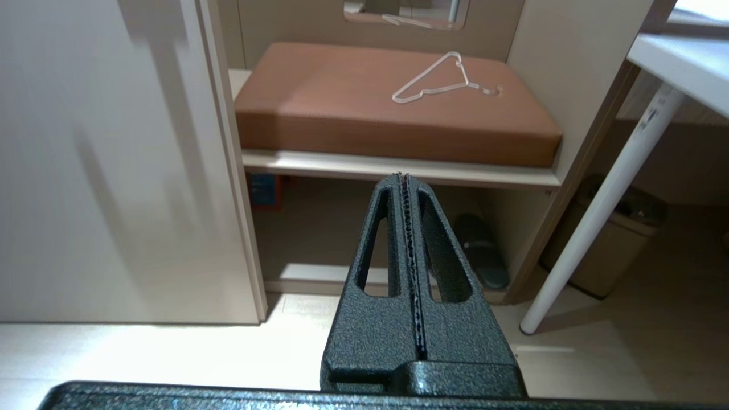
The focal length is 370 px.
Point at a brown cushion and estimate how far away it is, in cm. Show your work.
Location: (315, 106)
Edge pixels: (239, 93), (547, 113)
Size in the image = √((547 − 239)² + (113 − 93)²) = 309 px
Physical size ≈ 66.7 cm
Distance from the camera = focal length × physical size ÷ size in the image = 370 × 66.7 ÷ 309 = 79.9 cm
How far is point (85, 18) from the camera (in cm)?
47.7
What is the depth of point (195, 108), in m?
0.56
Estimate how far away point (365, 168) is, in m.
0.76
